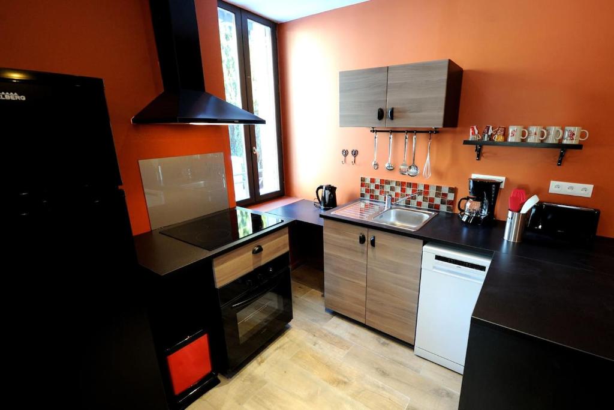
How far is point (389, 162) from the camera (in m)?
2.553
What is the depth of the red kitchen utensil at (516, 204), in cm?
169.1
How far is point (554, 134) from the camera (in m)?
1.781
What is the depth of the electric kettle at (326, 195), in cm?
282.6
